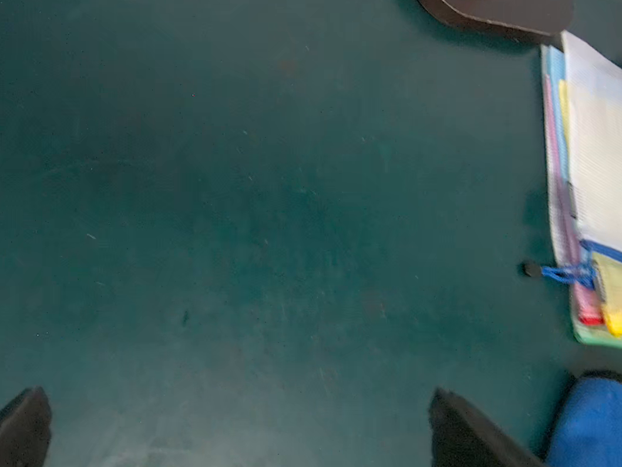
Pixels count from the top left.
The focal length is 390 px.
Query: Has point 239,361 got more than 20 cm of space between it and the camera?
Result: Yes
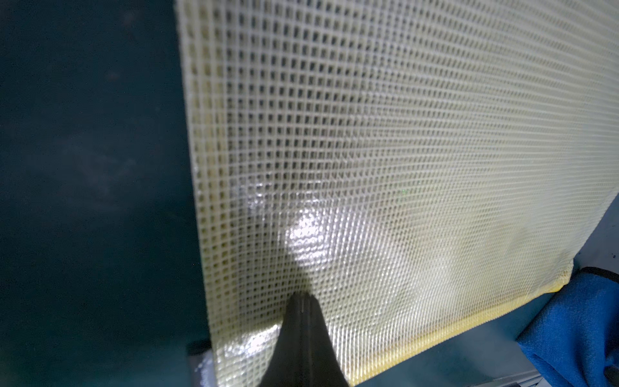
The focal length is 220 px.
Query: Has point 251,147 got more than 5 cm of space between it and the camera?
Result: Yes
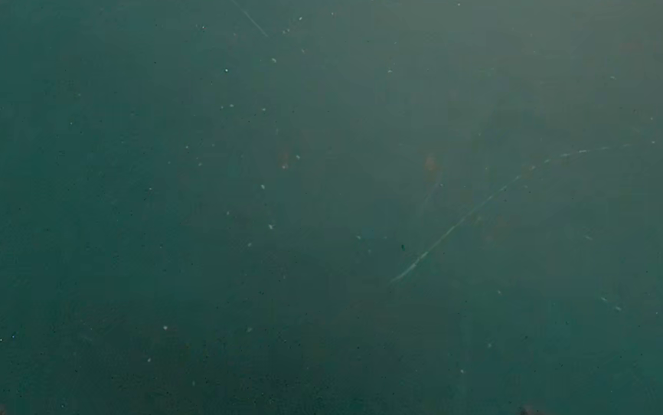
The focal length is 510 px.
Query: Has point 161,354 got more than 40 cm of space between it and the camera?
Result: No
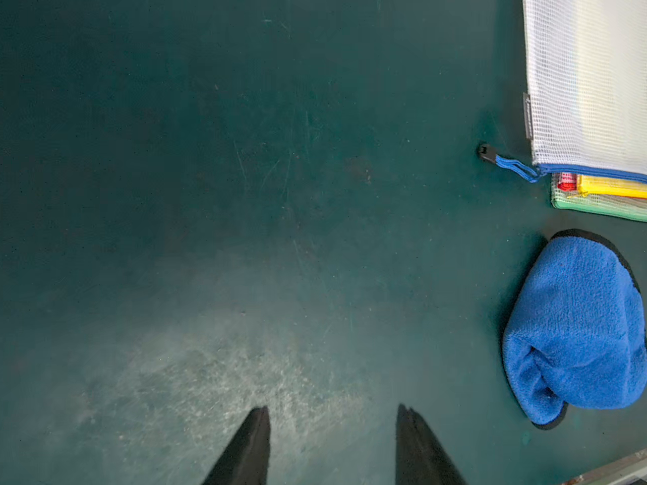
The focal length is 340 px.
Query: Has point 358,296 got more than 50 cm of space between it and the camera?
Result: No
